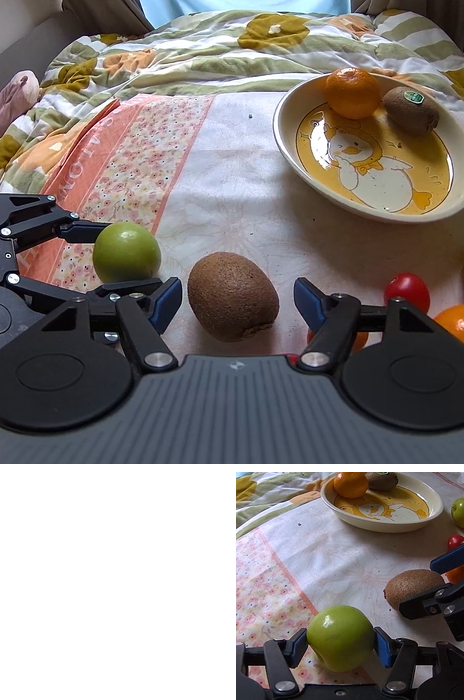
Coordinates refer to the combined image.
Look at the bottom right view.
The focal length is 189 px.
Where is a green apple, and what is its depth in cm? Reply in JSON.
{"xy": [341, 636], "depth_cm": 12.1}
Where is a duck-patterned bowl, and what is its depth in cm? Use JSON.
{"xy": [394, 529], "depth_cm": 22.7}
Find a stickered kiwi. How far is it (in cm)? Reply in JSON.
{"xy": [382, 480], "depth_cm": 29.0}
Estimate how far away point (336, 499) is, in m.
0.297
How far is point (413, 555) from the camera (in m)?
0.229
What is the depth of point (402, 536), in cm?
25.0
